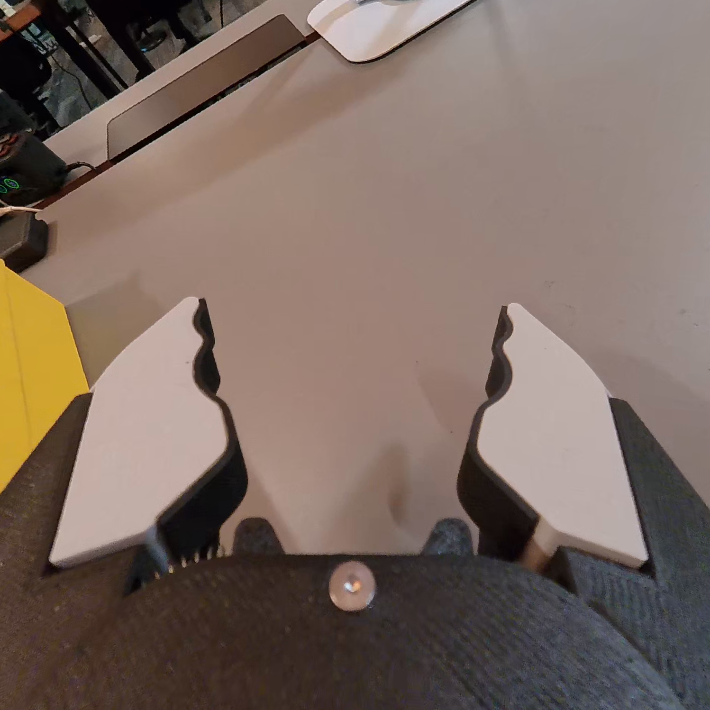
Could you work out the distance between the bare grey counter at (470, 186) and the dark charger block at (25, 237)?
39.5 centimeters
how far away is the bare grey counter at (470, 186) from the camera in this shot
22.7 centimeters
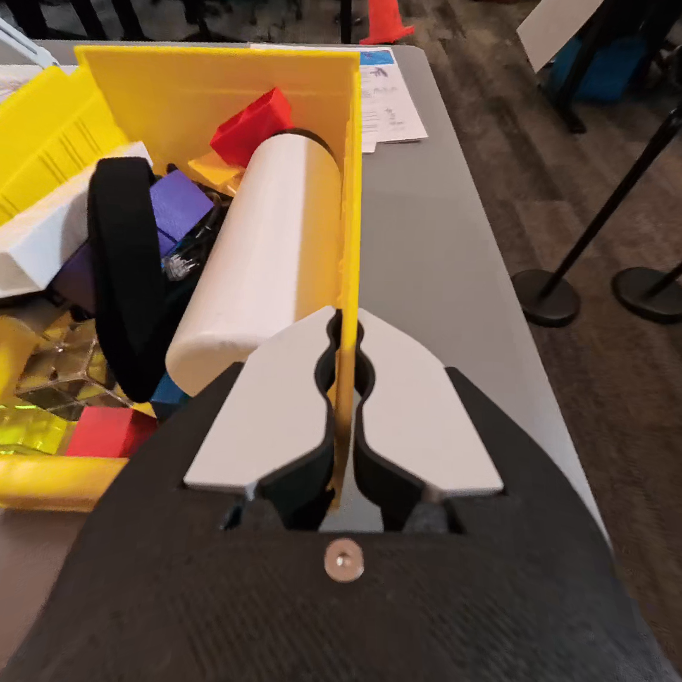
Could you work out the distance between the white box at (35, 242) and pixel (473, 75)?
280.6 centimeters
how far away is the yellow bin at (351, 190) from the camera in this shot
16.2 centimeters
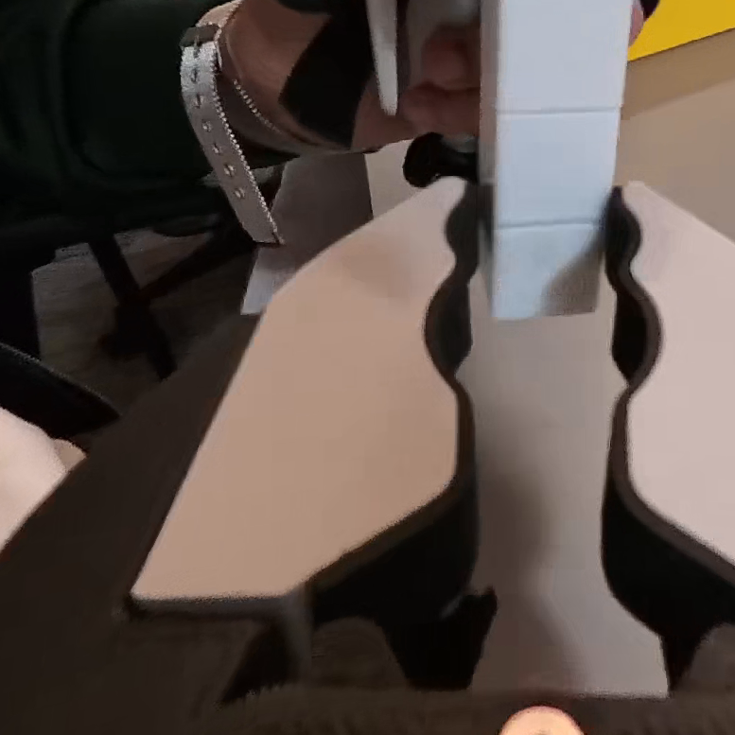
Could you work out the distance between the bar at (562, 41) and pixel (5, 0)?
30.6 centimeters
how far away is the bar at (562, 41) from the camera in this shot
10.1 centimeters
